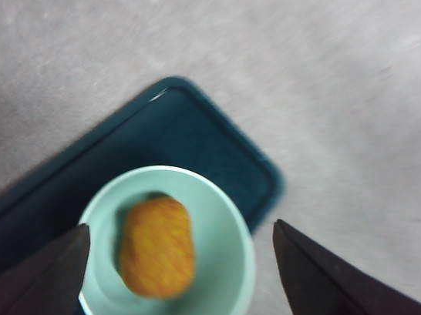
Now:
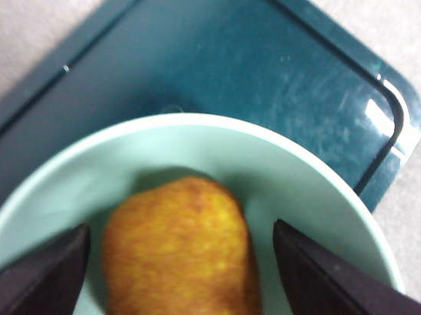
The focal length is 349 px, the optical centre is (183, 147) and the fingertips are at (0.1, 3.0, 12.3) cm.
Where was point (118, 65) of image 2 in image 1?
[131, 138]
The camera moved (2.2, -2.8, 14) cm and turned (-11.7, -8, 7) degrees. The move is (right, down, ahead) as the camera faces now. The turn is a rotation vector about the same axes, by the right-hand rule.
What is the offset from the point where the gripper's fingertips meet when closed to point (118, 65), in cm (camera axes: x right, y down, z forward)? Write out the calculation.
Match in image 1: (131, 138)
Lens distortion: small
Corrected for the turn = (131, 138) rotated by (11.7, 8, -7) degrees = (174, 69)
Shift in x = 174 − 118 = 56 px
Pixels from centre = 174 − 183 = -9 px
Depth = (focal length × move right − pixels from centre × move ahead) ÷ shift = (349 × 2.2 − (-9) × 14) ÷ 56 = (767.8 − (-126)) ÷ 56 = 893.8 ÷ 56 = 16.0 cm
Right of the camera = (x − centre x) × depth ÷ focal length = (118 − 183) × 16.0 ÷ 349 = -3.0 cm
Down from the camera = (y − centre y) × depth ÷ focal length = (65 − 147) × 16.0 ÷ 349 = -3.8 cm
Offset = (right, down, depth) − fingertips = (-3.0, -3.8, 16.0) − (0.1, 3.0, 12.3) = (-3.1, -6.8, 3.7) cm
Between the fingers? no
